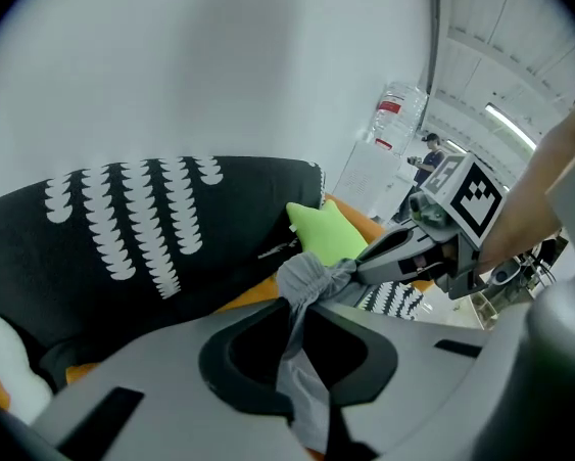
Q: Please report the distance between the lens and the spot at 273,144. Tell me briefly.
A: 41.4 centimetres.
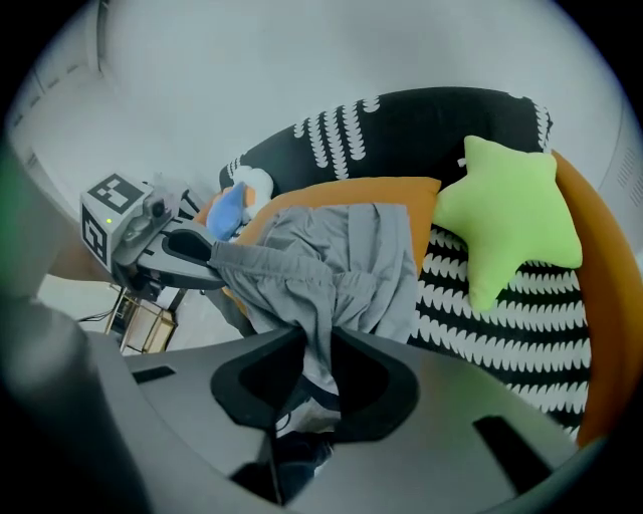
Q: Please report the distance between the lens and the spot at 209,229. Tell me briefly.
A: 63.6 centimetres.
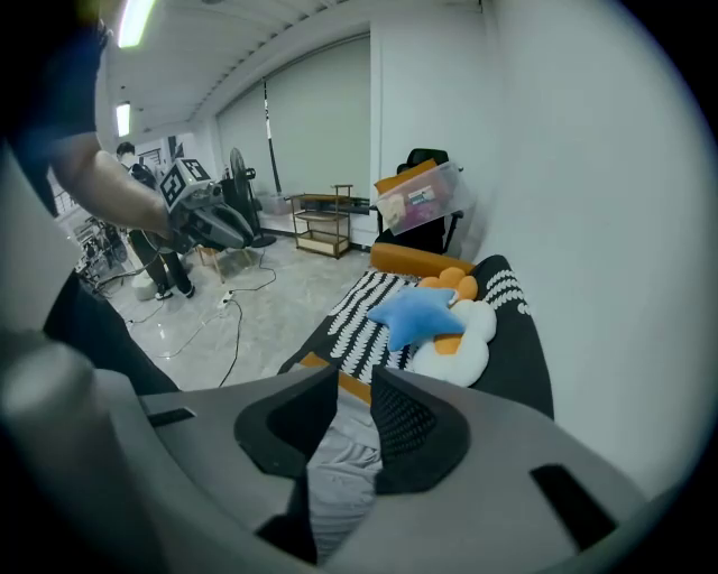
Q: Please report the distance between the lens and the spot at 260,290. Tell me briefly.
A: 143.9 centimetres.
